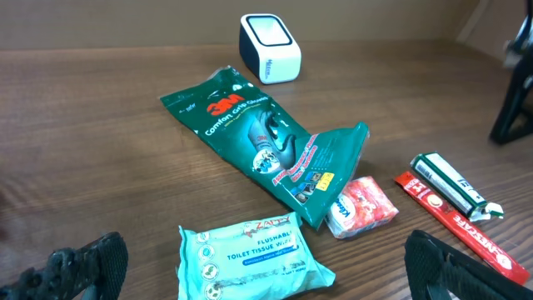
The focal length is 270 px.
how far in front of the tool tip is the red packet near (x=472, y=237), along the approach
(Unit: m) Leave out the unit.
0.154

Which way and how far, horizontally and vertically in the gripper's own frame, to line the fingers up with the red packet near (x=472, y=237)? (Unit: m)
0.228 right, 0.144 down

